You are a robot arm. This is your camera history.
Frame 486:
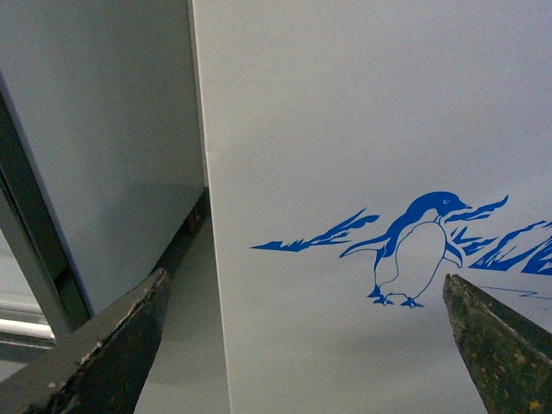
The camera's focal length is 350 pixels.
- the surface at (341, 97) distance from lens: 22.9 centimeters.
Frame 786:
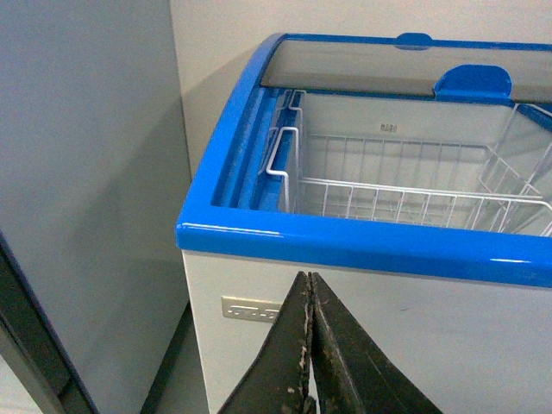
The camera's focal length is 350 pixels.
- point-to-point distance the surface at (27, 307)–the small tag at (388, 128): 67.1 centimeters.
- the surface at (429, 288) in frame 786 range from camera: 23.1 centimeters.
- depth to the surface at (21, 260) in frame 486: 42.7 centimeters.
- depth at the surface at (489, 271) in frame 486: 29.5 centimeters.
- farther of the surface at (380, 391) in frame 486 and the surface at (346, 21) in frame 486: The surface at (380, 391) in frame 486.
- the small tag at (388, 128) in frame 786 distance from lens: 70.7 centimeters.
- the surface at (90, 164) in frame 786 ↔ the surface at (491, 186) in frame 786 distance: 71.4 centimeters.
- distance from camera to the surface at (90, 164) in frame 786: 49.4 centimeters.
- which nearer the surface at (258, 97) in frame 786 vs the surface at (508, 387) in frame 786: The surface at (508, 387) in frame 786.
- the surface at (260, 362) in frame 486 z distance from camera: 40.3 centimeters.
